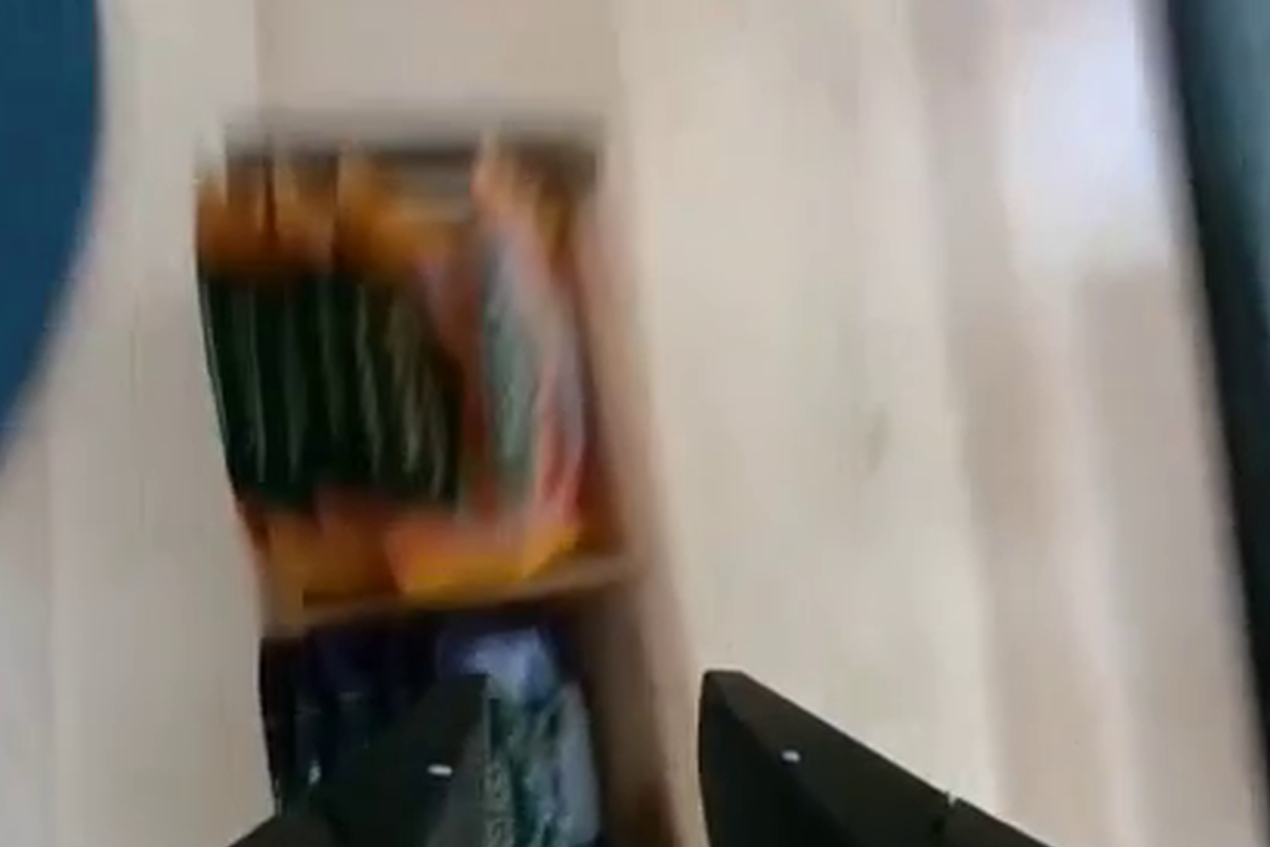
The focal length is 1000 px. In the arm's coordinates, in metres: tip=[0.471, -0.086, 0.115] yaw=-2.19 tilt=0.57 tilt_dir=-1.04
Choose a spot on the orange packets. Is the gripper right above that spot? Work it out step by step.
Orange packets: pixel (393, 369)
Going straight down, the gripper lands at: (421, 718)
Error right in the image ≈ -0.018 m
Error up in the image ≈ 0.056 m
Image right, in the arm's axes = (cos(yaw), sin(yaw)) = (cos(-2.19), sin(-2.19)) = (-0.580, -0.814)
Image up, in the arm's axes = (-sin(yaw), cos(yaw)) = (0.814, -0.580)
Move = error right × image right + error up × image up = -0.018 × (-0.580, -0.814) + 0.056 × (0.814, -0.580) = (0.056, -0.018) m
Target = tip + move = (0.471, -0.086) + (0.056, -0.018) = (0.527, -0.104) m
Distance to move = √(0.056² + (-0.018)²) = 0.059 m
Lined up (within 0.02 m)? 0.059 ≥ 0.02, so no
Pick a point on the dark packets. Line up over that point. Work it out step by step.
Dark packets: pixel (517, 755)
Going straight down, the gripper lands at: (421, 718)
Error right in the image ≈ 0.009 m
Error up in the image ≈ -0.006 m
Image right, in the arm's axes = (cos(yaw), sin(yaw)) = (cos(-2.19), sin(-2.19)) = (-0.580, -0.814)
Image up, in the arm's axes = (-sin(yaw), cos(yaw)) = (0.814, -0.580)
Move = error right × image right + error up × image up = 0.009 × (-0.580, -0.814) + (-0.006) × (0.814, -0.580) = (-0.010, -0.004) m
Target = tip + move = (0.471, -0.086) + (-0.010, -0.004) = (0.461, -0.090) m
Distance to move = √((-0.010)² + (-0.004)²) = 0.011 m
Lined up to begin with (within 0.02 m)? 0.011 < 0.02, so yes
